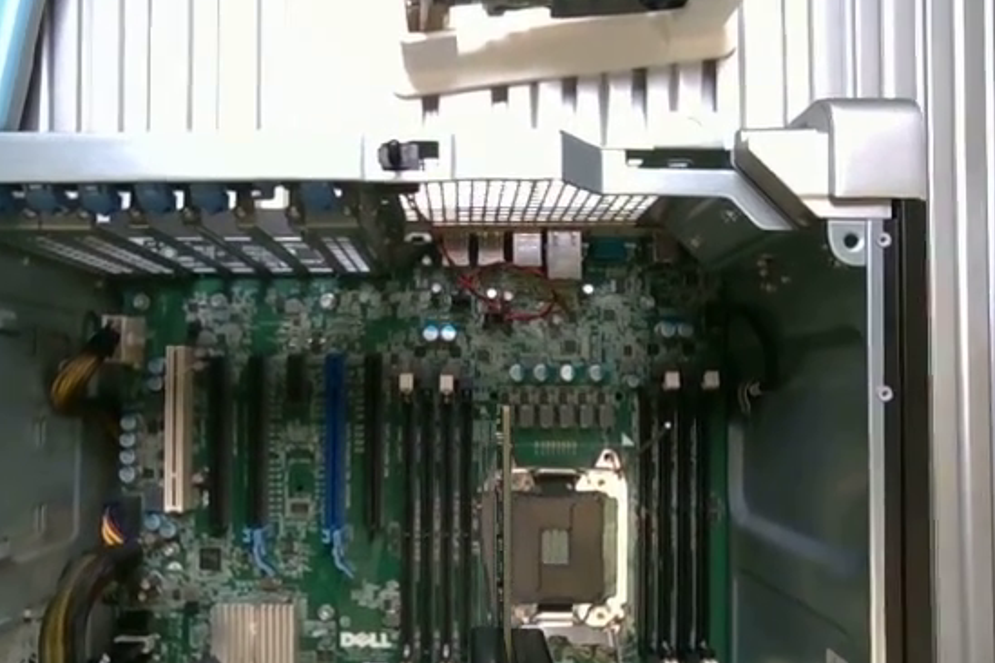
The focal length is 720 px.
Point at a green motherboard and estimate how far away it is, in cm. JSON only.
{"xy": [309, 439], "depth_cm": 38.1}
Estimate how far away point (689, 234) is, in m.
0.314
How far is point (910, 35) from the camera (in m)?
0.407
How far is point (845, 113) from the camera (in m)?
0.231
